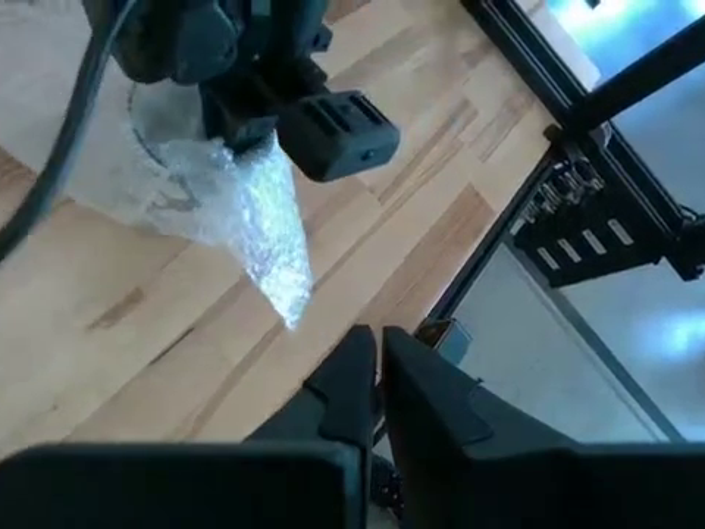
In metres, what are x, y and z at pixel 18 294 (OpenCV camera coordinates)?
(-0.210, 0.019, 0.290)

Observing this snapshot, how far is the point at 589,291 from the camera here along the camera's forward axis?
1.806 m

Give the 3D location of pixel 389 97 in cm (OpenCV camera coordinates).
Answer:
(3.9, -17.6, 50.5)

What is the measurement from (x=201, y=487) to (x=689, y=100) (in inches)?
132.13

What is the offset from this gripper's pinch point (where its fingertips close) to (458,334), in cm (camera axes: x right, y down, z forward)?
(7.8, 3.6, 27.4)

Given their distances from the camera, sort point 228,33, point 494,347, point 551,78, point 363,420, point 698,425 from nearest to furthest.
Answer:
point 363,420 → point 228,33 → point 551,78 → point 494,347 → point 698,425

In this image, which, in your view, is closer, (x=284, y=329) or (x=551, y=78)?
(x=284, y=329)

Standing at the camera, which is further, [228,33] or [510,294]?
[510,294]

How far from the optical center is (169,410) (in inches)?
12.32

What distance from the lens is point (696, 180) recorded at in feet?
7.923

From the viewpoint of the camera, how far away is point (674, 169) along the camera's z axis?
2.337 m

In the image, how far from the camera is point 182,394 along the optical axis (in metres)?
0.320

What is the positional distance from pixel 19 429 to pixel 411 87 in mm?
469

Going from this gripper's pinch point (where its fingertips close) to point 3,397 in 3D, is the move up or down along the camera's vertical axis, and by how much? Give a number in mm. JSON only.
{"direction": "down", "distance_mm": 58}

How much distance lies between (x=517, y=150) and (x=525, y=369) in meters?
1.113

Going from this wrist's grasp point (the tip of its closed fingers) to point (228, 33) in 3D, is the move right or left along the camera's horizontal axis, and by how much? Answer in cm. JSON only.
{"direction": "left", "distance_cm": 6.2}

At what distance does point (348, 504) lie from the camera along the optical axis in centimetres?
3.5

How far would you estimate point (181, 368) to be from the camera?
0.325 m

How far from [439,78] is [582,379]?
4.667 feet

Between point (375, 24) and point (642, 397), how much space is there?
178.6 cm

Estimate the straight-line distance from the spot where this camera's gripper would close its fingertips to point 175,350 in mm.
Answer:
256

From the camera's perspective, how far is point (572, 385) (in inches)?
63.46

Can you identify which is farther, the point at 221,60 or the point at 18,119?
the point at 18,119

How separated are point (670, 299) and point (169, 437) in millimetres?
2290

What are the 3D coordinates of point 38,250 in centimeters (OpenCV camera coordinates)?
(-20.5, -0.9, 30.3)

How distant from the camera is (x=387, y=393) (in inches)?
3.63

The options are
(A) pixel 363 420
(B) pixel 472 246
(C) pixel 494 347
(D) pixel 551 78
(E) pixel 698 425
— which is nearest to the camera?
(A) pixel 363 420
